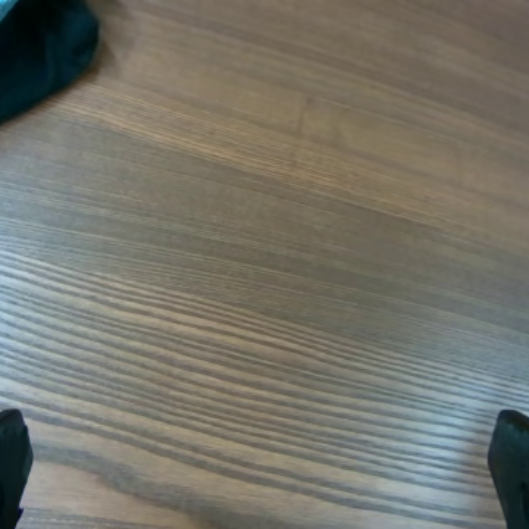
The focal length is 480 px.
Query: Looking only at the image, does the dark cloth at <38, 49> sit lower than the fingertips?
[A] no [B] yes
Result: [A] no
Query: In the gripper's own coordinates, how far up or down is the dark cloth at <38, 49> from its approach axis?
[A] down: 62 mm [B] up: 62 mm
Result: [B] up: 62 mm
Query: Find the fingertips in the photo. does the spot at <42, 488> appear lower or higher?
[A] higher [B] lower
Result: [B] lower
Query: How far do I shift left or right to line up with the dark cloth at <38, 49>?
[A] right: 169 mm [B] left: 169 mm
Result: [B] left: 169 mm
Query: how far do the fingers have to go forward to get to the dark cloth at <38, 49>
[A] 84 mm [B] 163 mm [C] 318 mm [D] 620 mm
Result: [C] 318 mm
